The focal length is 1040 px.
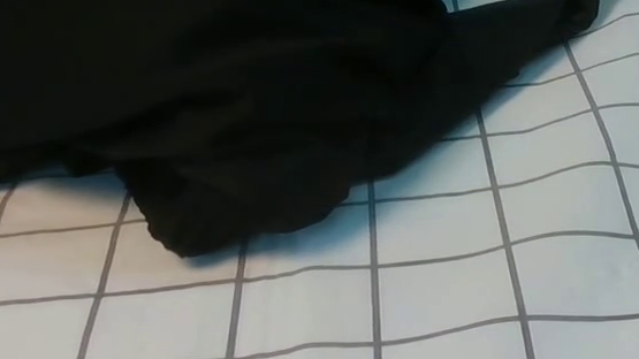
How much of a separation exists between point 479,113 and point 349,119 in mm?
84

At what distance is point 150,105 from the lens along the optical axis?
0.357 metres

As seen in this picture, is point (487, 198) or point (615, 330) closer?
point (615, 330)

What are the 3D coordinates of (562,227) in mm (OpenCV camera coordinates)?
(86, 17, 363)

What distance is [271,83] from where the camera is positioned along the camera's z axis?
0.357m

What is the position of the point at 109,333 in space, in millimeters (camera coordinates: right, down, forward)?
(-67, 50, 350)

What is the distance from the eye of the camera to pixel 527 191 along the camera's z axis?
385 millimetres

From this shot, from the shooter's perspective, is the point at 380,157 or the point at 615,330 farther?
the point at 380,157

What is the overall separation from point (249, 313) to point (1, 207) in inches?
4.78

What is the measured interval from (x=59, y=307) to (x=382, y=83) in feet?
0.457

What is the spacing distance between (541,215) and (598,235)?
2.4cm

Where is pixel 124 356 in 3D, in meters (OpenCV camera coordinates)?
(-0.060, 0.056, 0.340)

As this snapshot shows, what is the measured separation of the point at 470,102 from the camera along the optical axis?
432mm

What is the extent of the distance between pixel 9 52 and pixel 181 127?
0.068 metres

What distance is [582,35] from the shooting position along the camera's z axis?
1.566ft

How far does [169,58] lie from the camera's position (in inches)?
14.27

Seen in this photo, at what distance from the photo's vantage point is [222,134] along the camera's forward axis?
0.352 m

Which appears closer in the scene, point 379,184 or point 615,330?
point 615,330

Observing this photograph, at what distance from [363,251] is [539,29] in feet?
0.533

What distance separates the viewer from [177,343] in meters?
0.341

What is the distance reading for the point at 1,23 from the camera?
14.90 inches
